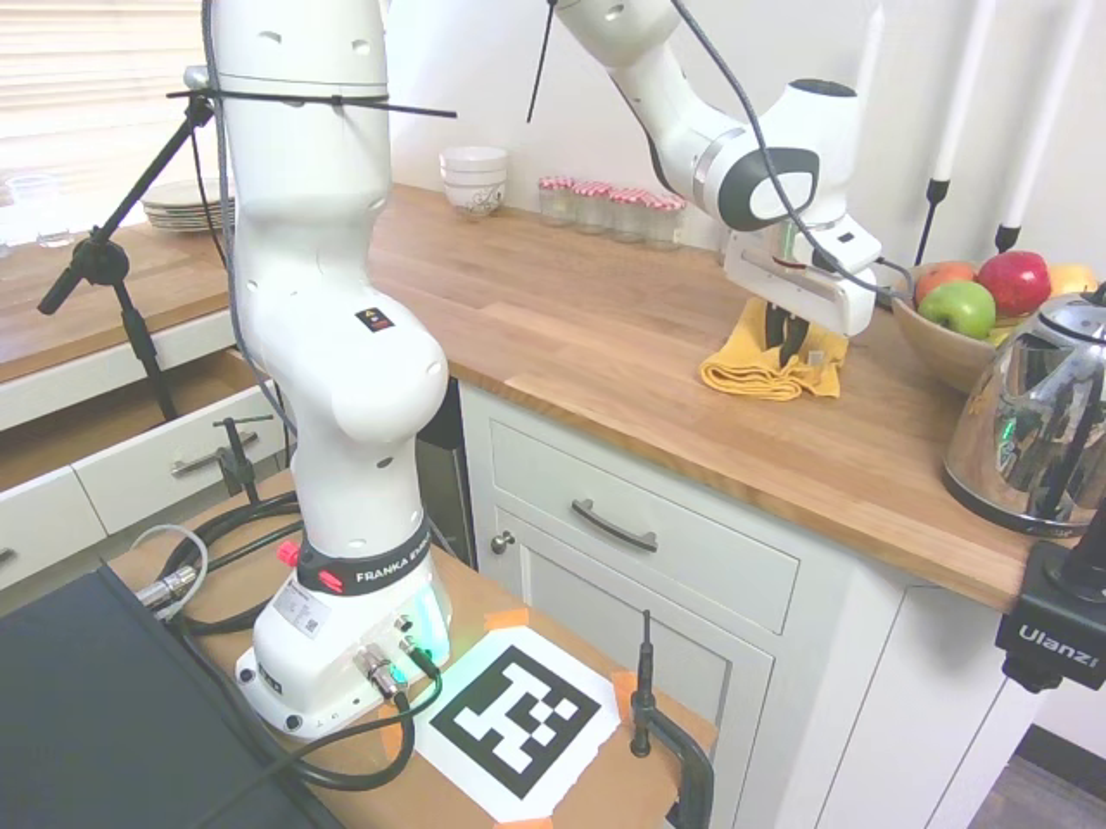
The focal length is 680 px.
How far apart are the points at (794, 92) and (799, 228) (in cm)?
13.5
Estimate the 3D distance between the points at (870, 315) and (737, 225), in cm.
19.8
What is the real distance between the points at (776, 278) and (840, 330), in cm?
10.0
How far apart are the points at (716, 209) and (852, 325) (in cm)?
20.8
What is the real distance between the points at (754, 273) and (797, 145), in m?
0.20
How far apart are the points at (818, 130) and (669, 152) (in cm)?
15.0
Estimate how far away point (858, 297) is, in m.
0.72
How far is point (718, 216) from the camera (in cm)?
68.1
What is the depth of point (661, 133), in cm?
72.1
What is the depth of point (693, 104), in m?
0.71
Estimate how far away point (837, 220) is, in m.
0.72
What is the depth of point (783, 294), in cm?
80.9
